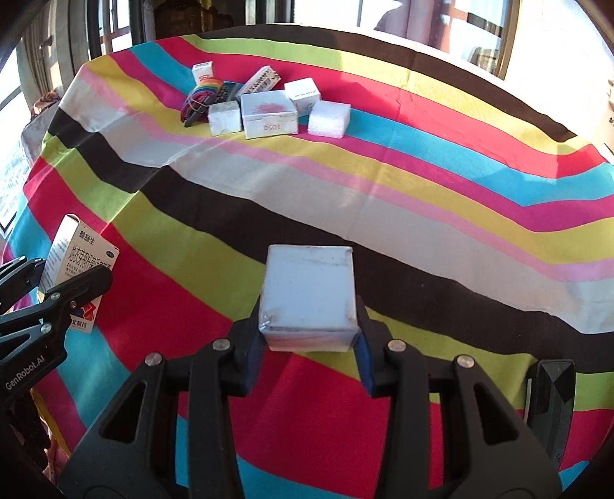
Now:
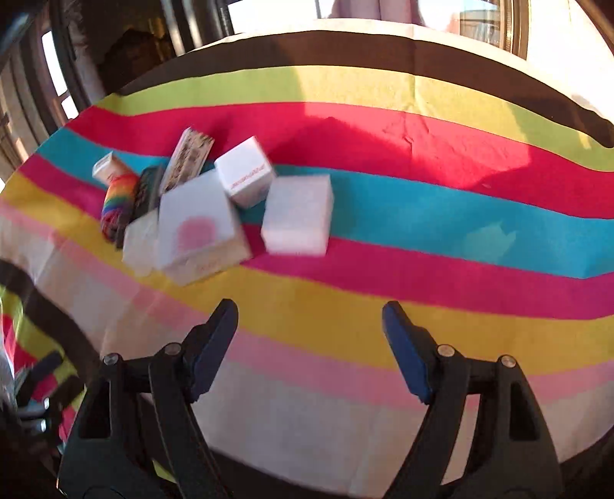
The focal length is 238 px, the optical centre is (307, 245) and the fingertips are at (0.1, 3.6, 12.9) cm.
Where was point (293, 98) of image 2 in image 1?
[335, 67]
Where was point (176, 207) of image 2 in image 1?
[255, 98]
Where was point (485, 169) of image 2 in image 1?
[444, 126]
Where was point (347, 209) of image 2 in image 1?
[356, 125]
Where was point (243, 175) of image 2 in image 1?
[302, 92]
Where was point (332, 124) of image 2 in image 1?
[356, 86]
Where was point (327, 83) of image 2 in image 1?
[358, 64]
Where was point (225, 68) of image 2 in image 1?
[295, 40]
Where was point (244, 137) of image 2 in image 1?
[304, 78]
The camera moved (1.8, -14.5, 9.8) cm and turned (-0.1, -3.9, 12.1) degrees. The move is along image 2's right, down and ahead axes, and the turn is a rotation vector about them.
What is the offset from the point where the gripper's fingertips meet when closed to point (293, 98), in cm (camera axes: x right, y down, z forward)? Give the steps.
In image 1: (335, 67)
Lens distortion: too large to triangulate
Depth by eye ≈ 20.0 cm
Right of the camera ≈ -1.4 cm
Down from the camera ≈ -14.3 cm
From the fingertips = (right, down, depth) − fingertips = (-1.4, -14.3, 20.0) − (0.1, 3.6, 12.9) = (-1.5, -17.9, 7.1) cm
Would the fingertips close on that exact spot? no
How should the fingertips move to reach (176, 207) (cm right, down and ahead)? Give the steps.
In image 1: (255, 98)
Lens distortion: too large to triangulate
Depth by eye ≈ 17.4 cm
Right of the camera ≈ -10.9 cm
Down from the camera ≈ -3.2 cm
From the fingertips = (right, down, depth) − fingertips = (-10.9, -3.2, 17.4) − (0.1, 3.6, 12.9) = (-11.0, -6.8, 4.5) cm
Would the fingertips close on that exact spot? no
